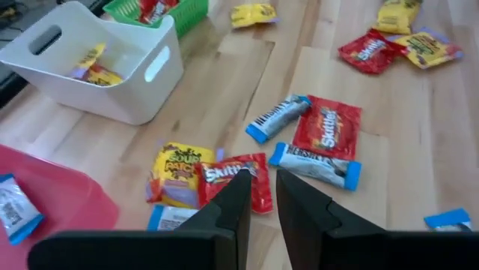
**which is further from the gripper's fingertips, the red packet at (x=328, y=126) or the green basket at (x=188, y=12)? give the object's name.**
green basket

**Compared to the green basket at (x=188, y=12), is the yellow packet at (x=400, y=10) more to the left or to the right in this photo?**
right

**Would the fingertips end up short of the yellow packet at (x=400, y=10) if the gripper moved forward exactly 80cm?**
no

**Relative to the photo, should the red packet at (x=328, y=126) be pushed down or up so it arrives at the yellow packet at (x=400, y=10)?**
up

